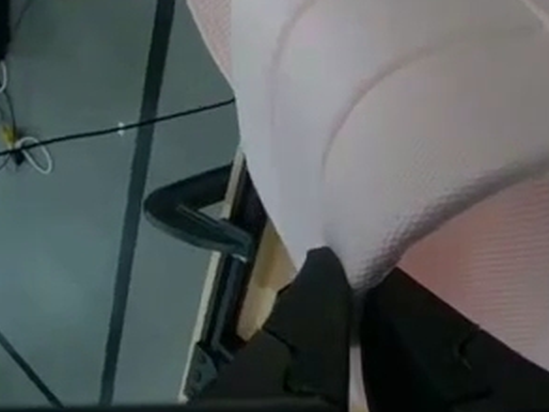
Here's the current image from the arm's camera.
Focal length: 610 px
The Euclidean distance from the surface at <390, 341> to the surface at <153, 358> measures 2.28 m.
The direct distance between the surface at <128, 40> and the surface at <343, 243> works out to 1.83 m.
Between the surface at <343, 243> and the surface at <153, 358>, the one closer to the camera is the surface at <343, 243>.
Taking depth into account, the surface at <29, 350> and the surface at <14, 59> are 1.37 m apart.
